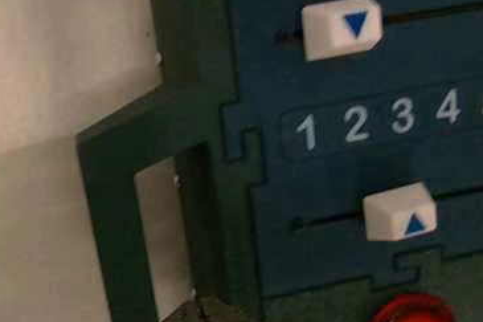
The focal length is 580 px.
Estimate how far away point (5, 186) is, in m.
0.246
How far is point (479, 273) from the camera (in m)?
0.201
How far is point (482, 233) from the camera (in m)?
0.196
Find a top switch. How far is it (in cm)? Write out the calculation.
Pixel: (342, 24)
Endpoints: (303, 34), (381, 20)
Size in pixels = sqrt((381 - 303)^2 + (34 - 20)^2) = 79 px
Real size ≈ 2.1 cm
Distance from the camera = focal length * real size / size in pixels = 580 * 2.1 / 79 = 15.4 cm
